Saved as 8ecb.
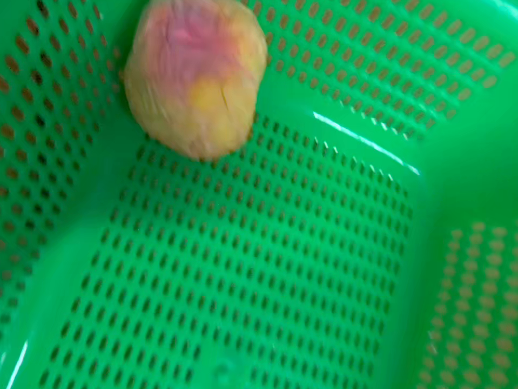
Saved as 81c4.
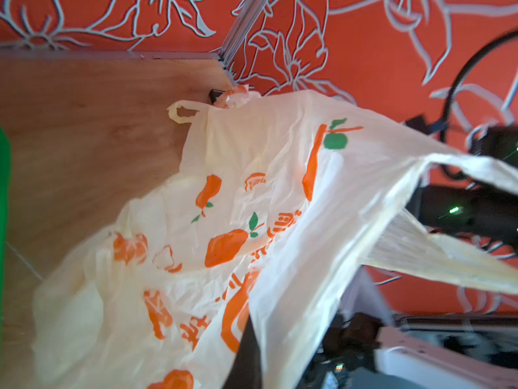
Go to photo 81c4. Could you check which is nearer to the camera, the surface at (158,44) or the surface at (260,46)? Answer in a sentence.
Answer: Out of the surface at (158,44) and the surface at (260,46), closest to the camera is the surface at (158,44).
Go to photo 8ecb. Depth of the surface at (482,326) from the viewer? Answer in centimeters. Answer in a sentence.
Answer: The camera is separated from the surface at (482,326) by 18.3cm.
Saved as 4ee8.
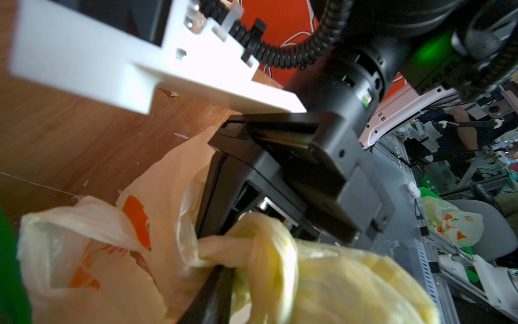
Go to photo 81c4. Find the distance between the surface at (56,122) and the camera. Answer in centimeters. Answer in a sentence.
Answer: The surface at (56,122) is at a depth of 35.6cm.
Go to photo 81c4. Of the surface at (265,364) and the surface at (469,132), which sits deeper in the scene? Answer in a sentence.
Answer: For the surface at (265,364) versus the surface at (469,132), the deeper object is the surface at (469,132).
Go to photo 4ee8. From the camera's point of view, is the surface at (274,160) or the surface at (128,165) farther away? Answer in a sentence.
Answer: In terms of distance to the camera, between the surface at (128,165) and the surface at (274,160) the larger belongs to the surface at (128,165).
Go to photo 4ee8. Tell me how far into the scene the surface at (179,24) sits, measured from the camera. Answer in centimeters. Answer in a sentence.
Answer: From the lens, the surface at (179,24) is about 6.1cm away.
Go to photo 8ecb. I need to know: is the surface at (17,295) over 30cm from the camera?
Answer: no
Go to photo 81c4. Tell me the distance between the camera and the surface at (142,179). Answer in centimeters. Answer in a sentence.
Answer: The surface at (142,179) has a depth from the camera of 40.5cm.
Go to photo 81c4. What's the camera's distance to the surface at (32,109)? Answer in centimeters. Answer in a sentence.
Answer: The camera is separated from the surface at (32,109) by 34.1cm.
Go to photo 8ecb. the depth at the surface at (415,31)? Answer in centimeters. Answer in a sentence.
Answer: The depth at the surface at (415,31) is 17.6cm.
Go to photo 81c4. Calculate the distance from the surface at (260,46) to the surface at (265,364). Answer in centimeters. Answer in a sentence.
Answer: The Euclidean distance from the surface at (260,46) to the surface at (265,364) measures 74.7cm.
